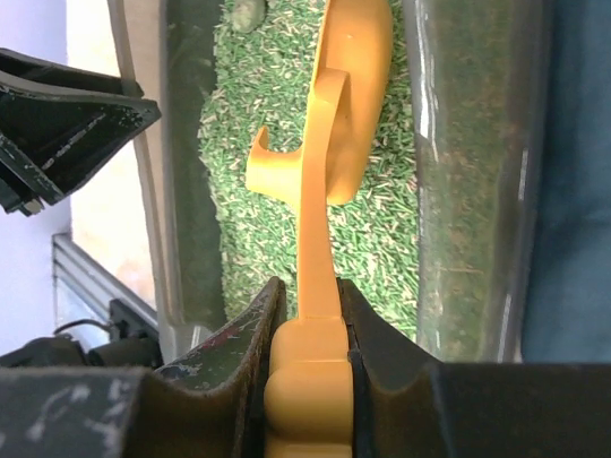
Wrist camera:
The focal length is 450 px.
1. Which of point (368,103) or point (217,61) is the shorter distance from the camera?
Point (368,103).
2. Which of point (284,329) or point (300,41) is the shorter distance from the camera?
Point (284,329).
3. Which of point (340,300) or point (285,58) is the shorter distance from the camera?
Point (340,300).
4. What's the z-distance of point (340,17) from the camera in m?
Around 0.164 metres.
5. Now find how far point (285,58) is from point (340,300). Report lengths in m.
Around 0.247 metres.
